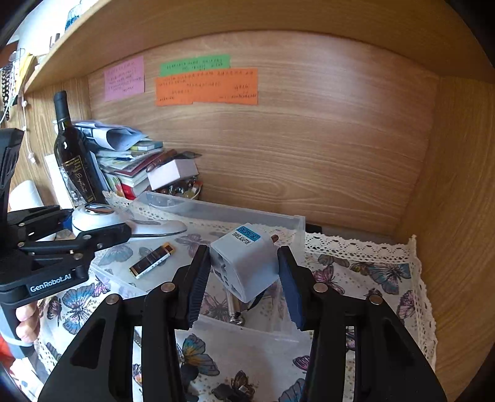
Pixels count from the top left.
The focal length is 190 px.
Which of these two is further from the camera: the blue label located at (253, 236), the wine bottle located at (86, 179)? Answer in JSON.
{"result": "wine bottle"}
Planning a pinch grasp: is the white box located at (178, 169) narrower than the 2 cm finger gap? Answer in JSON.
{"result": false}
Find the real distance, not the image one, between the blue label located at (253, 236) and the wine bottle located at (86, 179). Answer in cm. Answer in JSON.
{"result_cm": 33.4}
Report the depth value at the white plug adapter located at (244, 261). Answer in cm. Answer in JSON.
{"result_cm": 9.4}
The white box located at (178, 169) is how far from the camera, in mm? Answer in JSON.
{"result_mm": 308}
